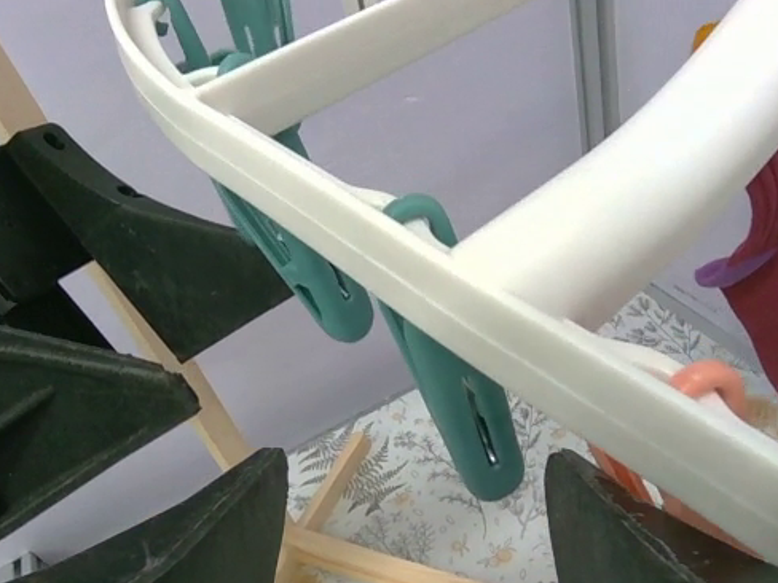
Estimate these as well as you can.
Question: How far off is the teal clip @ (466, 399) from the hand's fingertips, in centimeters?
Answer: Around 2.1cm

